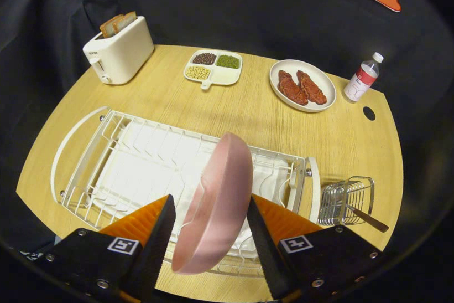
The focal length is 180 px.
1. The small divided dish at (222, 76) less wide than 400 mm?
yes
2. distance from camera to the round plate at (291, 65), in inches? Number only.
19.3
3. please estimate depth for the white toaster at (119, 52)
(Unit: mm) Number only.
402
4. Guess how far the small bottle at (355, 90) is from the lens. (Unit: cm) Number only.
38.1
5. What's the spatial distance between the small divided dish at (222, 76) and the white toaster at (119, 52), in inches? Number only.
11.5
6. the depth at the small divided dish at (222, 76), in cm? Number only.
47.5
